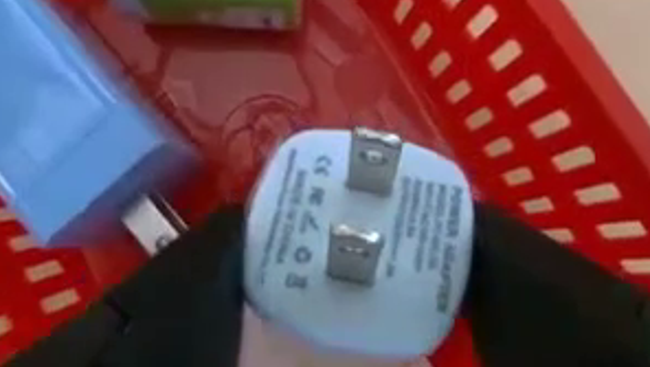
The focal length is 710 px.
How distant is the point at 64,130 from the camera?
0.12 metres

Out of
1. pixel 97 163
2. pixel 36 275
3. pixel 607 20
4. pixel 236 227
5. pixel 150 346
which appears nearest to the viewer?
pixel 150 346

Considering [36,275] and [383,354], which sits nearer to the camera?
[383,354]

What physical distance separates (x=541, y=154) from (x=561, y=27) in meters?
0.03

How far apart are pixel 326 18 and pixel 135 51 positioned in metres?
0.04

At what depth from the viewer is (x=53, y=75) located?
118 mm

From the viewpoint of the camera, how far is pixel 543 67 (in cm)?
11.6

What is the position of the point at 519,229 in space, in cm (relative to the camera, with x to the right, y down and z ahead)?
(2.6, 0.6, 9.7)

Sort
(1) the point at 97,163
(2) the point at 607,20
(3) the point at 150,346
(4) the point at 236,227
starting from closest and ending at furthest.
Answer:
(3) the point at 150,346 → (4) the point at 236,227 → (1) the point at 97,163 → (2) the point at 607,20

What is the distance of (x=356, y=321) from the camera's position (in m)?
0.10

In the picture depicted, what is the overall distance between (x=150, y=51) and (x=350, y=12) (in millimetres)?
47

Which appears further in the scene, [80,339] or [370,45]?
[370,45]

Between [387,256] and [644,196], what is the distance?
0.141 feet

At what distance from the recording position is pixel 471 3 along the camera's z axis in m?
0.12

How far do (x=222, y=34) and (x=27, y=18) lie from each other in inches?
2.06

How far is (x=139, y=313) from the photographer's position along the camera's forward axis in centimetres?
7.1

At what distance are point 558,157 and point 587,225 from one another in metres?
0.01

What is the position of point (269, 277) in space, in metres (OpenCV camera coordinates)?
(-0.008, 0.013, 0.101)

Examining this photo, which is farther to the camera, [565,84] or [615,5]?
[615,5]

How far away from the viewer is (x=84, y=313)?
0.234 ft

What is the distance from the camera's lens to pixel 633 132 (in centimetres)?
10.9

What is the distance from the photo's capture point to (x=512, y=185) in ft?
0.49

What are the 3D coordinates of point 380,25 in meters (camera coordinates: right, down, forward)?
(0.013, -0.036, 0.160)
